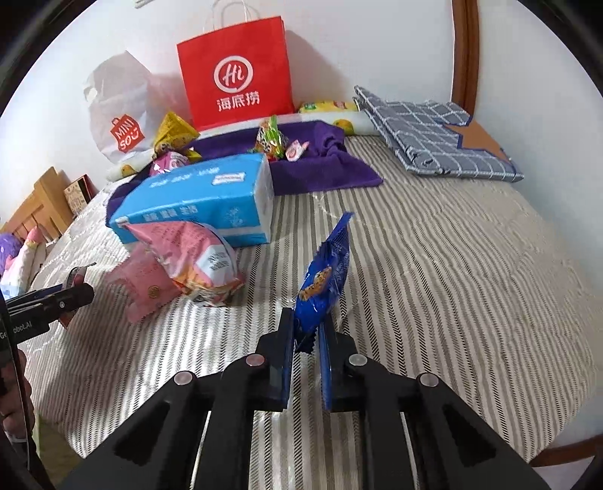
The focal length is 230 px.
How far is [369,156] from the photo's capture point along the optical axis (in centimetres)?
32.5

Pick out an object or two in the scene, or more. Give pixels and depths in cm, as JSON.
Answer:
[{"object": "striped bedspread", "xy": [452, 283], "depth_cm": 15.4}, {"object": "blue tissue pack", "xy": [204, 200], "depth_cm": 16.1}, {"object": "blue cookie packet", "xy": [324, 279], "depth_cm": 11.9}, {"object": "folded checked cloth", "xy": [433, 136], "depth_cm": 32.3}]

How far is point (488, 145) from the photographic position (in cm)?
30.3

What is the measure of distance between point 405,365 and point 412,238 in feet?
0.389

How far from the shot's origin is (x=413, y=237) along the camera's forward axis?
0.196 m

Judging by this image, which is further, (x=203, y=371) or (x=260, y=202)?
(x=260, y=202)

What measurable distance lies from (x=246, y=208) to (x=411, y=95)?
588 millimetres

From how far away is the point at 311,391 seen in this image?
114mm

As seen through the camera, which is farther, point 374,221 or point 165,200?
point 374,221

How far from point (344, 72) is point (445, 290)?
55.0 centimetres

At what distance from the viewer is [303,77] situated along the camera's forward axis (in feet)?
1.443

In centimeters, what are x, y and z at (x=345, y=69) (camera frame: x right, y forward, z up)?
(9.4, 42.3, 45.6)

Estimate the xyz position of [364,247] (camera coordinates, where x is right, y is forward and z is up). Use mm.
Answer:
(48, 192, 8)

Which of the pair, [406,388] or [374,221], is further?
[374,221]

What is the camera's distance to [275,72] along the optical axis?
0.347m

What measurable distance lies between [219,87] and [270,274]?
439 mm

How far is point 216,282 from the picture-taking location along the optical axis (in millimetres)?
121

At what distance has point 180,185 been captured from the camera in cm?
17.6
